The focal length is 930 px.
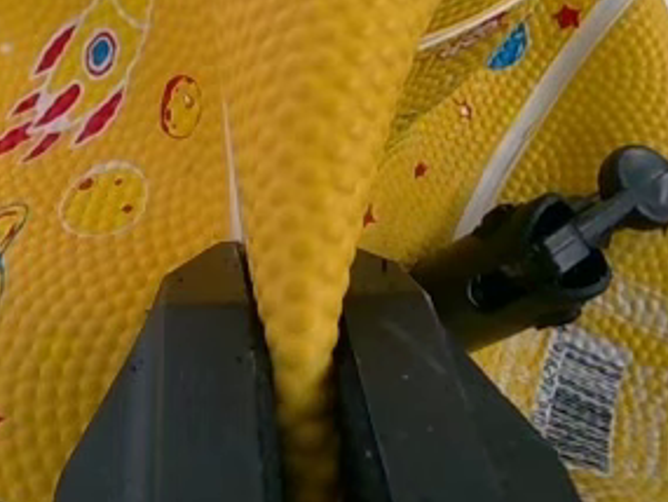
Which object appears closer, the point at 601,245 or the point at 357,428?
the point at 357,428

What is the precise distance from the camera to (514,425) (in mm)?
69

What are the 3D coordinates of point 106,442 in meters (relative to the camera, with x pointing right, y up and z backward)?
(-0.016, -0.014, -0.065)

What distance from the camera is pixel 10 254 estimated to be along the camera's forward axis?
115 millimetres

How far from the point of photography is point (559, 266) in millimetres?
137

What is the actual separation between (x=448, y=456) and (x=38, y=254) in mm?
67

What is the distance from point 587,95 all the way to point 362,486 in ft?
0.38

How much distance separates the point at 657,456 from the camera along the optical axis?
147 millimetres

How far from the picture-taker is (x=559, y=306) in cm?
14.0

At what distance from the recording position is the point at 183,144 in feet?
0.38

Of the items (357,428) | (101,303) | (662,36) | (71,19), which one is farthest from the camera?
(662,36)

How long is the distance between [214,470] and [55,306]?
5.3 centimetres

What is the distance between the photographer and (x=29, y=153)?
0.13 m

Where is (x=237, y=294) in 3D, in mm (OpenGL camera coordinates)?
(-8, -4, -80)

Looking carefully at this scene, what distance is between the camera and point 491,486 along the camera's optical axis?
66 millimetres

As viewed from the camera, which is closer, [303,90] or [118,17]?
[303,90]

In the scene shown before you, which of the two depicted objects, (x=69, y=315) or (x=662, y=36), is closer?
(x=69, y=315)

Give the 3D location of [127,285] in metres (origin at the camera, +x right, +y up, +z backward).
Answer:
(-0.024, -0.004, -0.106)

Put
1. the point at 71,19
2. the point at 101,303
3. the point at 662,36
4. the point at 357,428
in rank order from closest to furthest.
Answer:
1. the point at 357,428
2. the point at 101,303
3. the point at 71,19
4. the point at 662,36

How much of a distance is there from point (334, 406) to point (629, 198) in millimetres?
89

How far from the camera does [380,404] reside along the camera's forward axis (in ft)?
0.22

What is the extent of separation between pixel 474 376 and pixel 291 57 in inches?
1.14
